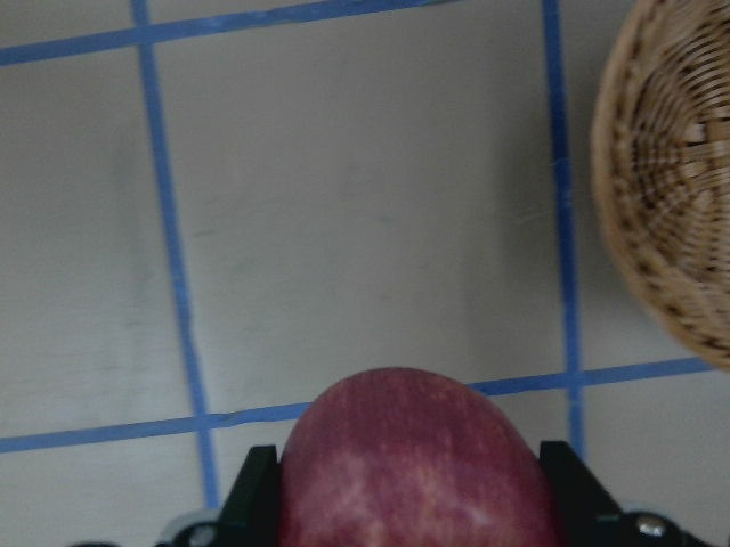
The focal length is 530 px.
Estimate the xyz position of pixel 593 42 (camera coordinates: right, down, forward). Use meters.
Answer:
(0.131, -0.134, 0.306)

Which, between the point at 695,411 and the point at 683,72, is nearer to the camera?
the point at 683,72

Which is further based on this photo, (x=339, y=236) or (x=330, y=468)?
(x=339, y=236)

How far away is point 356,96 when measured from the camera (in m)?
0.311

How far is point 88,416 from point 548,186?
321mm

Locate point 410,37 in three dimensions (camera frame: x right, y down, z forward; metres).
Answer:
(0.025, -0.137, 0.306)

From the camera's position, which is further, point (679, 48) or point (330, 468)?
point (679, 48)

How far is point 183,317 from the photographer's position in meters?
0.329

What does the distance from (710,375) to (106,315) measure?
0.379m

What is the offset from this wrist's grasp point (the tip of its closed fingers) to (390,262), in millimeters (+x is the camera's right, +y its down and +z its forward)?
(2, -64, 164)

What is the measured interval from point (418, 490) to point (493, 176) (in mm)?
238

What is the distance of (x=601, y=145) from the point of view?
250mm

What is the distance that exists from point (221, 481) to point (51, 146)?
0.763 feet

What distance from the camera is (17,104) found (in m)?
0.313

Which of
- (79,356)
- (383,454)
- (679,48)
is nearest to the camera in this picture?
(383,454)

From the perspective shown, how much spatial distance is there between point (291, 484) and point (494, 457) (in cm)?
4.9

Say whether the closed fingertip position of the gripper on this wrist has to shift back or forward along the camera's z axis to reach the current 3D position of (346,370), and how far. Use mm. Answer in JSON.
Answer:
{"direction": "forward", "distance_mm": 173}

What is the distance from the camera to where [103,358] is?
333mm

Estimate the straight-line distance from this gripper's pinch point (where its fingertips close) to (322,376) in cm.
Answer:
17.8

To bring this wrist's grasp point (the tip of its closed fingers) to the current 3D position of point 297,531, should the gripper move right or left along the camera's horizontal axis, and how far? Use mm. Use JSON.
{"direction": "left", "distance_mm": 27}

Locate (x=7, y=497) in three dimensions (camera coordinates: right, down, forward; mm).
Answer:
(-237, 148, 346)

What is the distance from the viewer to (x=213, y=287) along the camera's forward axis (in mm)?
327

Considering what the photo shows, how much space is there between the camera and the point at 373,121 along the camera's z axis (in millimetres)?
313

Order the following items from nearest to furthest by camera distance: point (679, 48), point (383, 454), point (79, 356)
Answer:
point (383, 454)
point (679, 48)
point (79, 356)

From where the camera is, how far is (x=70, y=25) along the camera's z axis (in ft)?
1.007

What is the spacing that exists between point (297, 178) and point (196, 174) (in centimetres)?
6.0

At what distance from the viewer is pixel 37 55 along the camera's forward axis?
309 millimetres
